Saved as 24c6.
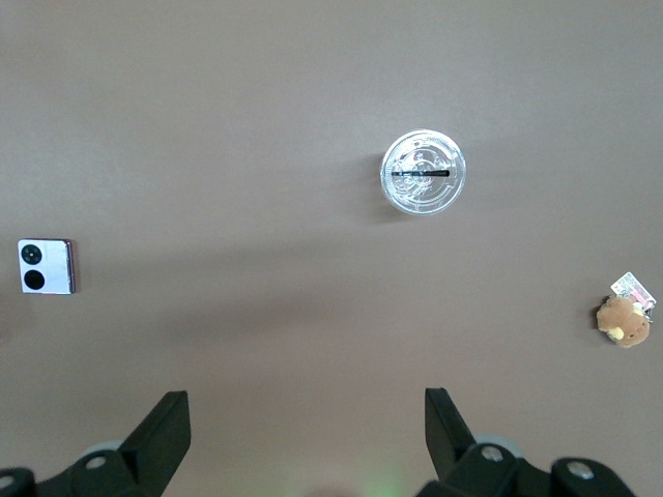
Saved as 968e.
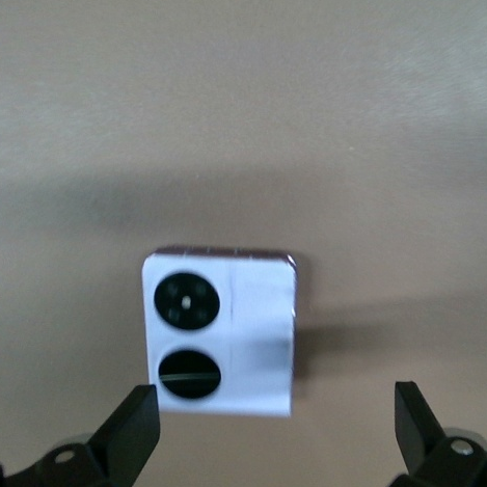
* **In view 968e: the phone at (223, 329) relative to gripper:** left by 2.6 centimeters, then up by 1.8 centimeters, then forward by 2.3 centimeters
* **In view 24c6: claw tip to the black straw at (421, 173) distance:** 34.2 centimeters
